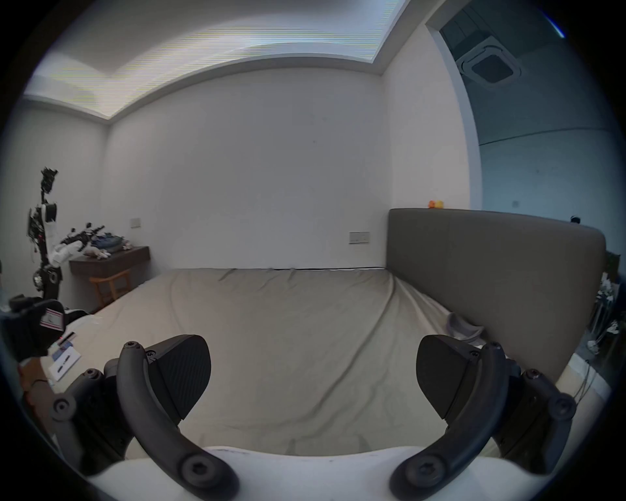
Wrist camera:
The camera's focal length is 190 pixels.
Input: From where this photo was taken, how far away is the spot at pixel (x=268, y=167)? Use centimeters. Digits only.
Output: 133.4
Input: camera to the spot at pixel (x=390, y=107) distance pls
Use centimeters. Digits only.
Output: 120.3
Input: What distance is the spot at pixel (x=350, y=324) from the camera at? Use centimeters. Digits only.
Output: 75.4
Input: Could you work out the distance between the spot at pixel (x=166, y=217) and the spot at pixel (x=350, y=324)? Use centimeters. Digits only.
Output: 171.7
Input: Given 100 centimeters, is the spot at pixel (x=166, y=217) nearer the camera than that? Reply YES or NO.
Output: NO.
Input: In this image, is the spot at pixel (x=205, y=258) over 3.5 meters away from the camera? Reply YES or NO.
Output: NO.
